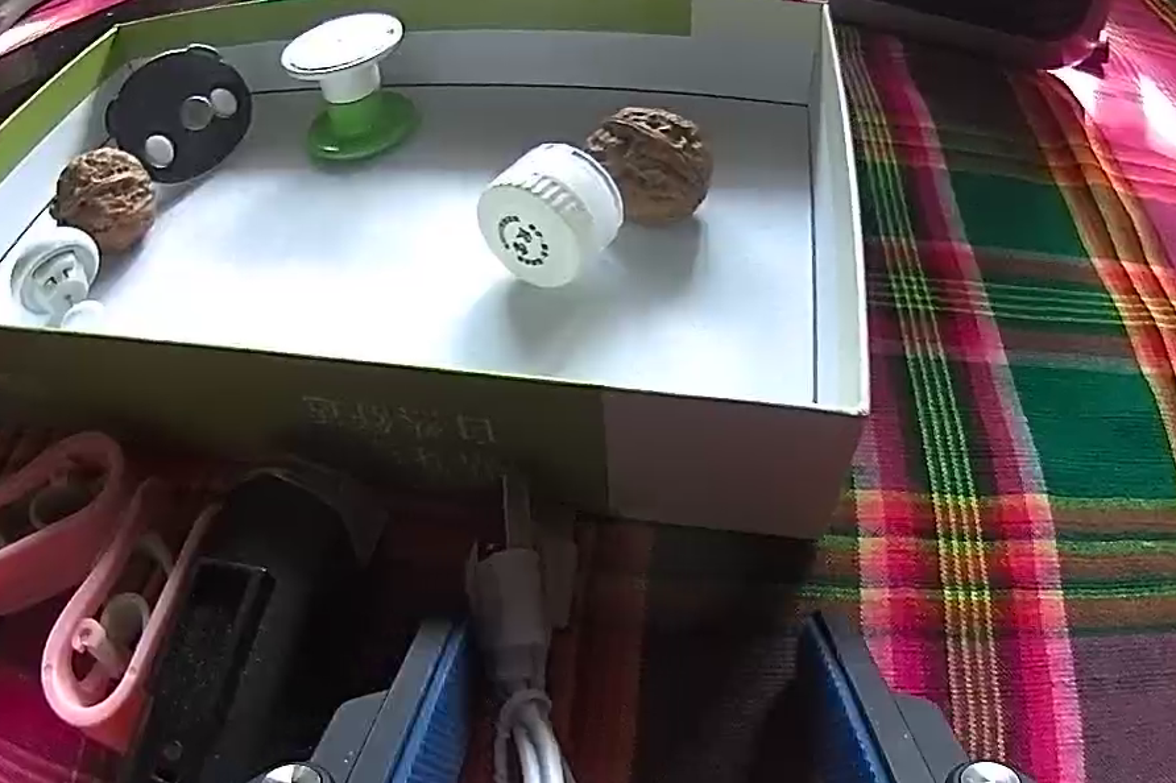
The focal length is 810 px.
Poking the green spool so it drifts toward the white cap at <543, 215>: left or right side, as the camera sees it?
left
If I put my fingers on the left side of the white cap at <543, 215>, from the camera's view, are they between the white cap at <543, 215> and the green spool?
yes
